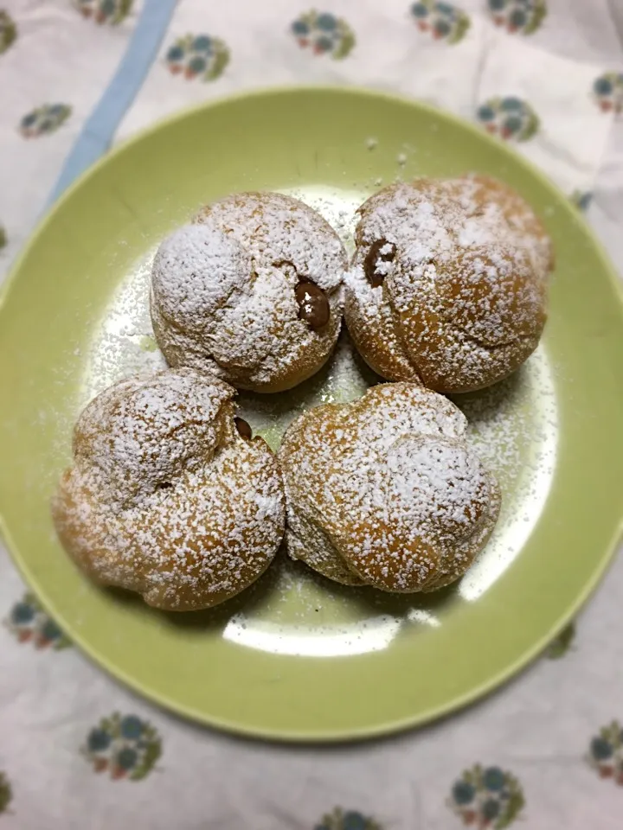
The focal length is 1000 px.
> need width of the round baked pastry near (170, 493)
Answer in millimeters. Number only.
72
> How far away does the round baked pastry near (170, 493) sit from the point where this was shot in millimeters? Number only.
298
